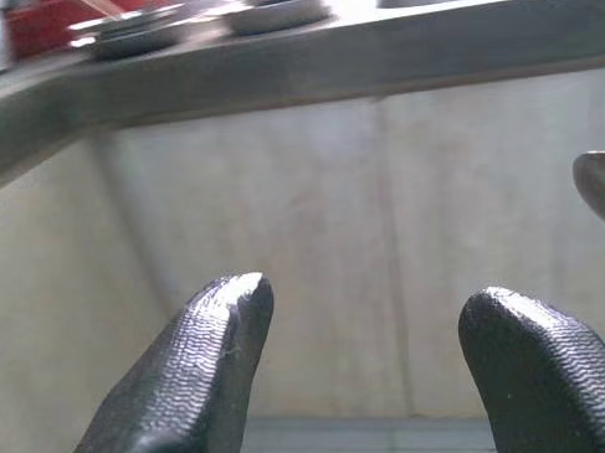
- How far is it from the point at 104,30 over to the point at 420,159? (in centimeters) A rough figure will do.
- About 49 centimeters
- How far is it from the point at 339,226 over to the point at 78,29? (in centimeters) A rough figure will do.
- About 49 centimeters
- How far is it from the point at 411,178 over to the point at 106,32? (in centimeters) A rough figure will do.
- About 49 centimeters
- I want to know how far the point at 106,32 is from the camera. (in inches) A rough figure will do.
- About 30 inches
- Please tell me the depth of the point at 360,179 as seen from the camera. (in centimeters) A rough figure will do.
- About 74 centimeters
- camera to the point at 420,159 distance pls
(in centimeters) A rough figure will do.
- About 70 centimeters
